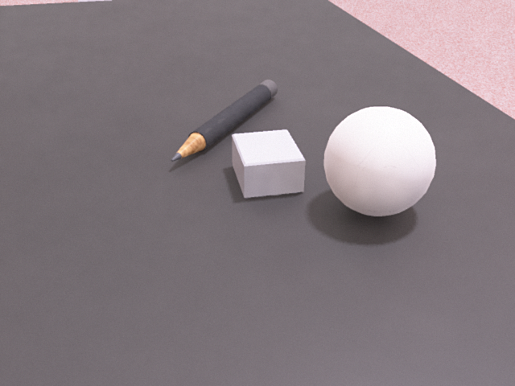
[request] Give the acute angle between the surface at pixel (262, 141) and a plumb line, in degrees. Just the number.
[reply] 90
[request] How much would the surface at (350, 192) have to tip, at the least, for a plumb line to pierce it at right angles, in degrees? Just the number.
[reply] 77
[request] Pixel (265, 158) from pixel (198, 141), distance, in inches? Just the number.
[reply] 1.9
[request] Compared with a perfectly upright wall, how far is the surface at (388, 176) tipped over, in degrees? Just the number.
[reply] 13
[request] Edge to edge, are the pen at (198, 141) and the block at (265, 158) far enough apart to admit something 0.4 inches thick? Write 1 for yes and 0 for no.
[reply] 1
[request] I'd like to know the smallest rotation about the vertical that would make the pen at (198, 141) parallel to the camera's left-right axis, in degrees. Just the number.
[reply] 64
